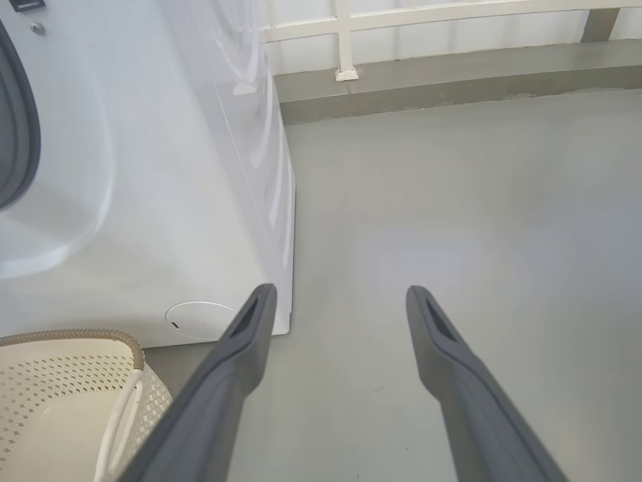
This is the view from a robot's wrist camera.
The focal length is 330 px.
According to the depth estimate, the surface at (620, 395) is 38 cm from the camera.
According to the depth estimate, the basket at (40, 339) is 39 cm from the camera.
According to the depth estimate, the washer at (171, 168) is 27 cm from the camera.
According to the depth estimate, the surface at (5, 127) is 26 cm from the camera.
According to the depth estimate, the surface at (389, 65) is 101 cm from the camera.
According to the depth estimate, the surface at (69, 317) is 42 cm from the camera.
